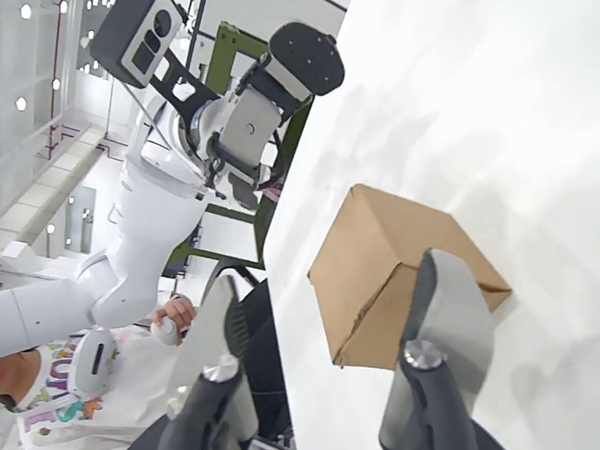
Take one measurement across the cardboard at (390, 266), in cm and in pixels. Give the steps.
Actual size: about 10.7 cm
Endpoints: (319, 308), (460, 227)
Size in pixels = sqrt((460 - 319)^2 + (308 - 227)^2) = 163 px
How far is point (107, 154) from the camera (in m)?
5.621
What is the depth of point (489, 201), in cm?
22.3
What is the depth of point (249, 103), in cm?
27.7
